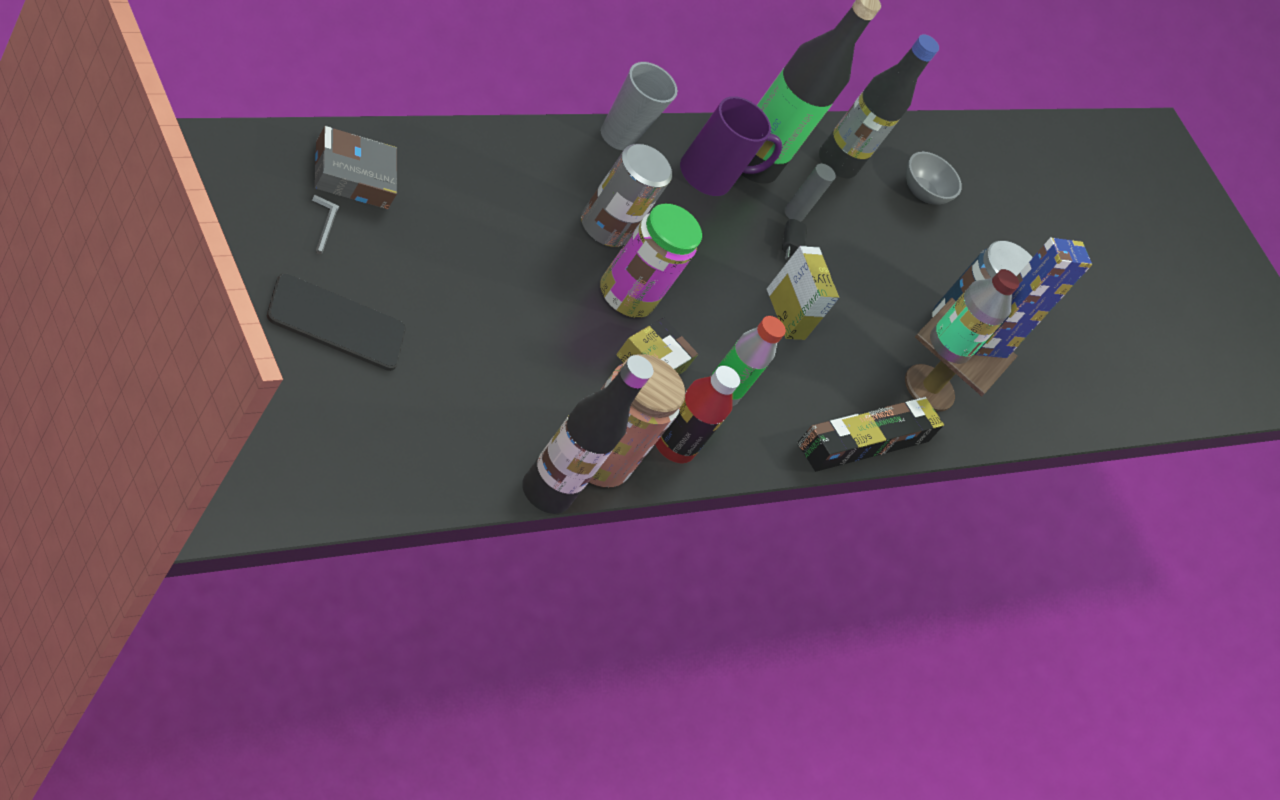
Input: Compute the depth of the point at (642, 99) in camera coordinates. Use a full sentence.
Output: The camera is separated from the point at (642, 99) by 3.19 meters.
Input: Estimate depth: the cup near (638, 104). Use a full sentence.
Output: The camera's distance to the cup near (638, 104) comes out to 3.20 meters.
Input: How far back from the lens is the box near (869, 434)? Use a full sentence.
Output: The z-distance from the camera to the box near (869, 434) is 3.10 meters.
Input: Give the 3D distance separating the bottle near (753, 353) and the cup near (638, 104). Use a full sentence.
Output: The vector from the bottle near (753, 353) to the cup near (638, 104) has a length of 0.39 meters.
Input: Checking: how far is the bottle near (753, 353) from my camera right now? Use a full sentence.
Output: From the lens, the bottle near (753, 353) is about 3.01 meters away.
